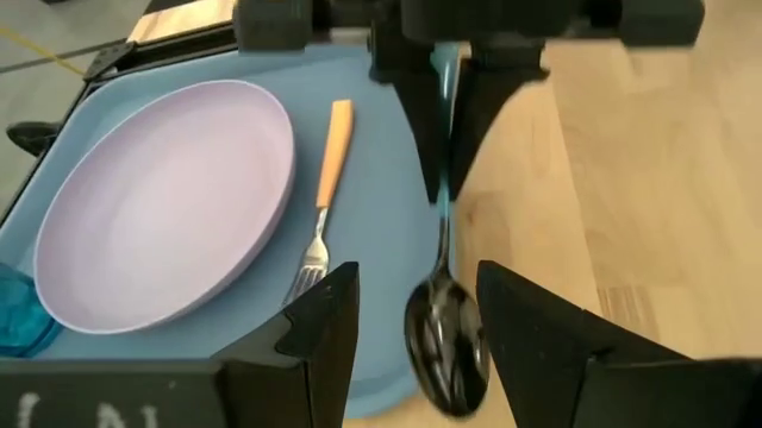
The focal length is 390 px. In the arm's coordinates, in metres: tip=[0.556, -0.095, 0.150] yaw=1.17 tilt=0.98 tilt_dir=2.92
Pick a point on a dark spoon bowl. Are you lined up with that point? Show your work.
Dark spoon bowl: pixel (445, 340)
Going straight down, the gripper lands at: (442, 337)
Offset right in the picture ≈ 0.002 m
Offset up in the picture ≈ -0.001 m
Picture right, in the arm's axes = (cos(yaw), sin(yaw)) = (cos(1.17), sin(1.17)) = (0.390, 0.921)
Picture up, in the arm's axes = (-sin(yaw), cos(yaw)) = (-0.921, 0.390)
Move = offset right × picture right + offset up × picture up = 0.002 × (0.390, 0.921) + (-0.001) × (-0.921, 0.390) = (0.002, 0.001) m
New position = tip + move = (0.556, -0.095) + (0.002, 0.001) = (0.558, -0.094) m
Distance to move = √(0.002² + 0.001²) = 0.002 m
Lined up (within 0.02 m)? 0.002 < 0.02, so yes
